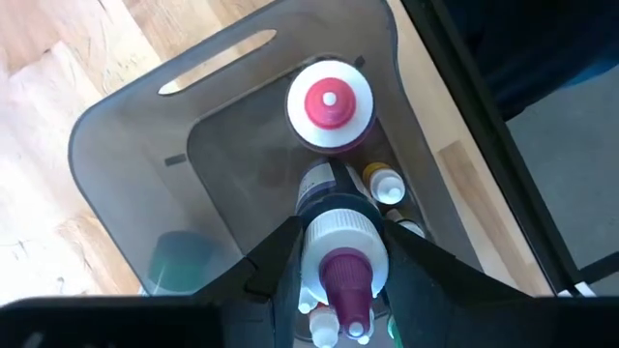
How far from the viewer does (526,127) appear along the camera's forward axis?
36.82 inches

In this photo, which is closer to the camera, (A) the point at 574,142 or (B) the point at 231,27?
(B) the point at 231,27

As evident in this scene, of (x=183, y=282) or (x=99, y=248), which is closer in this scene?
(x=183, y=282)

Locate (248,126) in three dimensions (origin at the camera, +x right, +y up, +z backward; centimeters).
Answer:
(-4.1, 3.2, -20.0)

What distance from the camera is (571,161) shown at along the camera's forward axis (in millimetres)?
952

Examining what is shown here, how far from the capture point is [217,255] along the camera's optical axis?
21.4 centimetres

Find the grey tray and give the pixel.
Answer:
[126,184]

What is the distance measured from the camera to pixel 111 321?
36 mm

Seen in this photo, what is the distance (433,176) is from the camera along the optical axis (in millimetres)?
203

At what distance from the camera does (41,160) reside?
0.209m

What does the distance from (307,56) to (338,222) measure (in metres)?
0.131

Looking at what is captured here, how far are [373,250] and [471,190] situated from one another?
0.142 meters

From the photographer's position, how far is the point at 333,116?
96 mm

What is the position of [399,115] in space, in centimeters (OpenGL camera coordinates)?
(5.5, 3.9, -19.6)

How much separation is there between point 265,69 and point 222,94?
3.1 cm

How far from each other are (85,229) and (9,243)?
58 mm

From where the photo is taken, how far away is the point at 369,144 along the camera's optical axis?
0.199m
